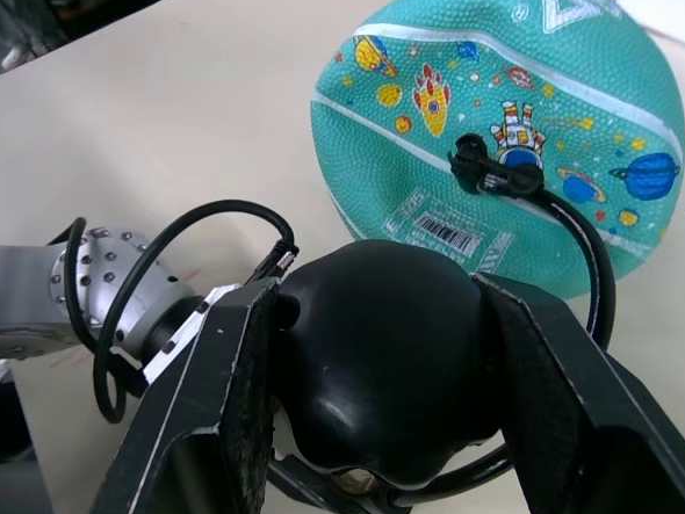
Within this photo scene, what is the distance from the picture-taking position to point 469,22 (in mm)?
195

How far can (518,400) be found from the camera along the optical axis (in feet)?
0.25

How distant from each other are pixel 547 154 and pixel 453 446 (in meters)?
0.16

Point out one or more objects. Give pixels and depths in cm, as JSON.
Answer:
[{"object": "black fitting", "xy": [495, 175], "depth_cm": 19.9}, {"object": "black T-handle", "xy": [380, 357], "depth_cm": 7.6}]

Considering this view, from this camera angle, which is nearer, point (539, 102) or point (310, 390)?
point (310, 390)

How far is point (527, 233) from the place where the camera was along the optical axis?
202 millimetres

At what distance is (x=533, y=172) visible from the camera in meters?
0.19

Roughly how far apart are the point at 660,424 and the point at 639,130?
160 mm

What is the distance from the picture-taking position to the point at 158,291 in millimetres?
226

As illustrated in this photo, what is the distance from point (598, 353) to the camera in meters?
0.07

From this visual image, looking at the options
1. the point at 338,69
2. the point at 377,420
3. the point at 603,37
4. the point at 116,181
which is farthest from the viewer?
the point at 116,181

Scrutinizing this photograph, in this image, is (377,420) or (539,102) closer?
(377,420)

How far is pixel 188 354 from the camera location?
0.07m

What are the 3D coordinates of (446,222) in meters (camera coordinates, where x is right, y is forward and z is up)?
(0.049, 0.213, 0.016)

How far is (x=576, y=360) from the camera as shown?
6.4 centimetres

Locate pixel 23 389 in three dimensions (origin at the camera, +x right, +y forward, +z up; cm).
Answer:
(-21.4, 29.2, -8.9)

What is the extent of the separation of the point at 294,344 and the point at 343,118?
0.17 metres

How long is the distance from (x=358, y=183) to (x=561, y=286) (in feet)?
0.35
